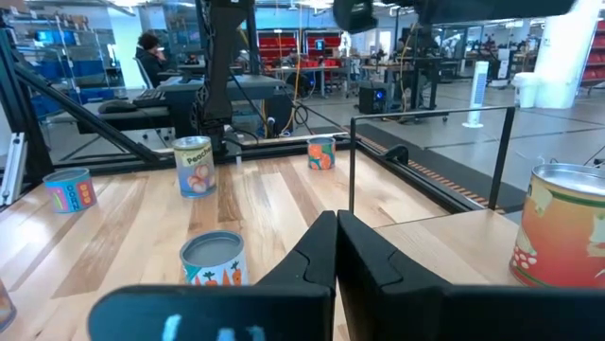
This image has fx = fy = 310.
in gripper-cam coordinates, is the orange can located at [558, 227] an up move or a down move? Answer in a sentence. Move down in the image.
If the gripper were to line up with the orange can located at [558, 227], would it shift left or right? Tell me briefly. Right, I think.
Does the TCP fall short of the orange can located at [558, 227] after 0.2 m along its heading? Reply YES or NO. NO
